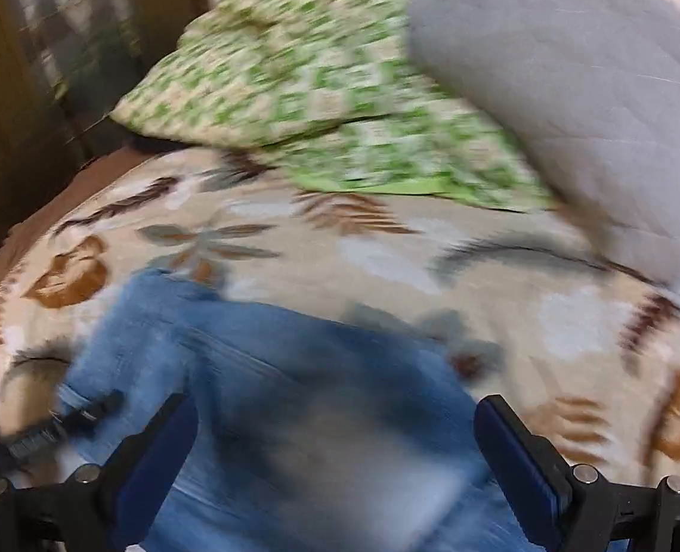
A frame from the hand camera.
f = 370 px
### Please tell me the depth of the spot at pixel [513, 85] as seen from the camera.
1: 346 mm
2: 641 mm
1

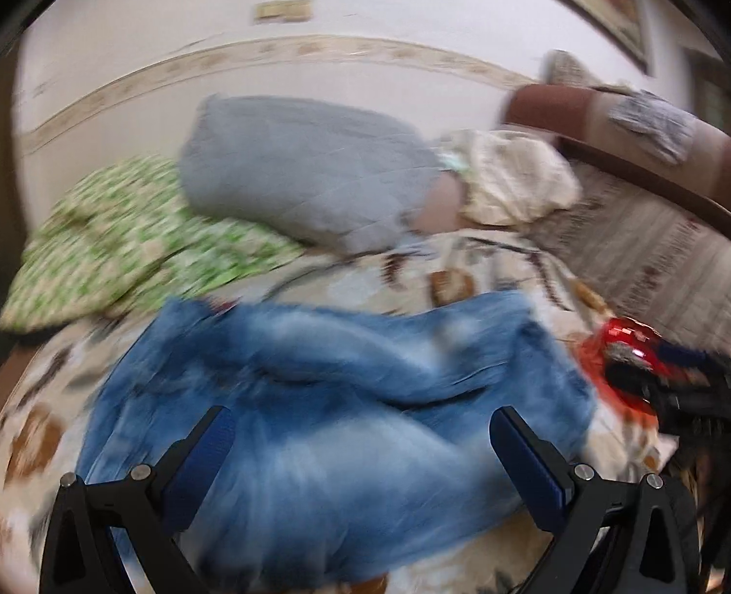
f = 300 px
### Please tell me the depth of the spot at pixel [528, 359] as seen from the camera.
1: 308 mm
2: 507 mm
1

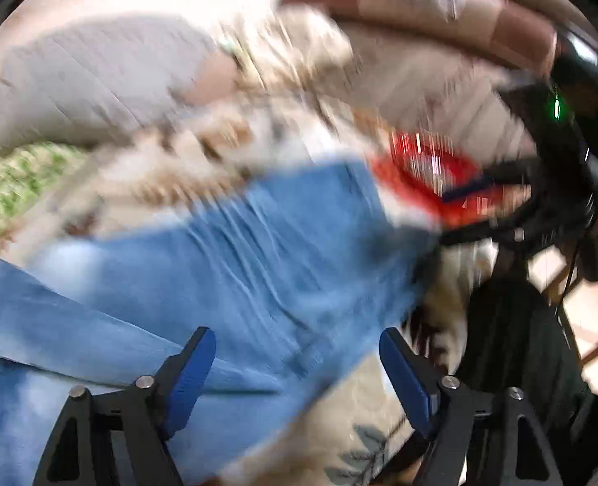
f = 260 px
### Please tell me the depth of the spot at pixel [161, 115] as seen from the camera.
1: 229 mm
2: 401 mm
2

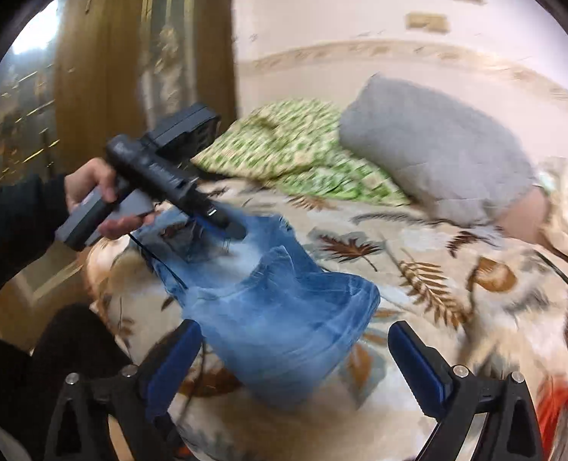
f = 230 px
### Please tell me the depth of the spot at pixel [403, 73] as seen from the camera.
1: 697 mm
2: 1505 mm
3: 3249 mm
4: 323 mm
1

